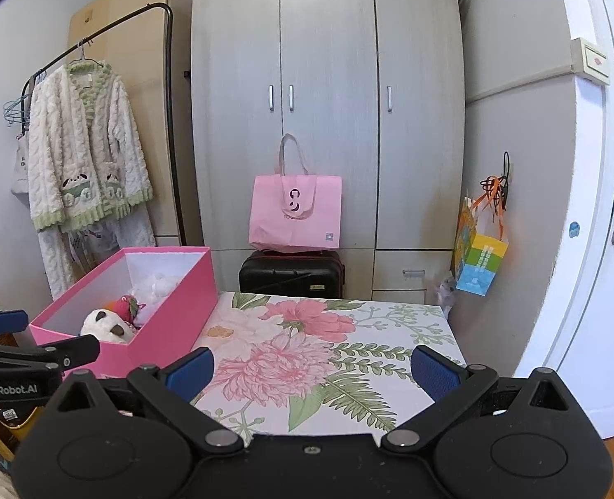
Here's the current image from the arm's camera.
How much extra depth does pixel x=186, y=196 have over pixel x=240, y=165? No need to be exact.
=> Approx. 24 centimetres
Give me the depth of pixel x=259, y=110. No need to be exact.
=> Approx. 104 centimetres
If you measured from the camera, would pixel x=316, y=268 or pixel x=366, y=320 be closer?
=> Pixel x=366, y=320
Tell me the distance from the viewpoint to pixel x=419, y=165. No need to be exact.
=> Approx. 108 centimetres
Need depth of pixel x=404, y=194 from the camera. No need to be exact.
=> Approx. 113 centimetres
